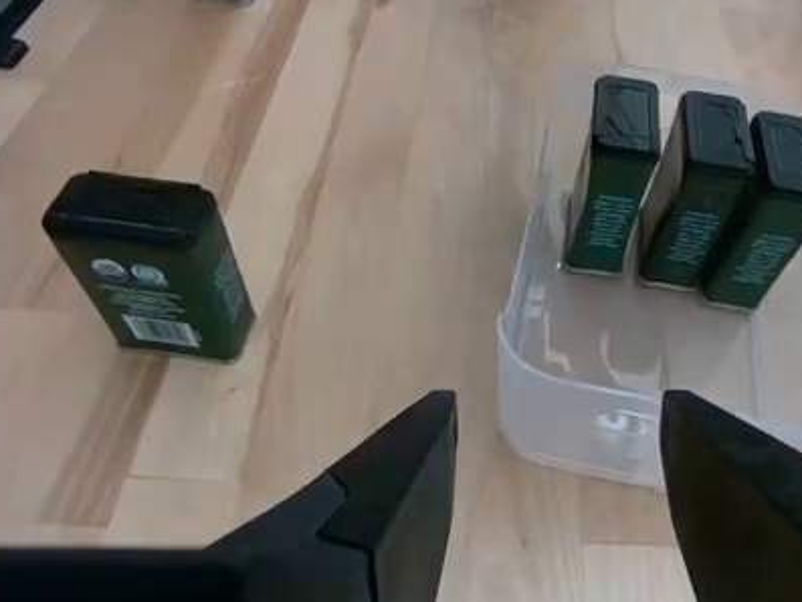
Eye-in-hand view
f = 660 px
Under 0.1 metres from my fingertips to the container at pixel (136,231)?
Nope
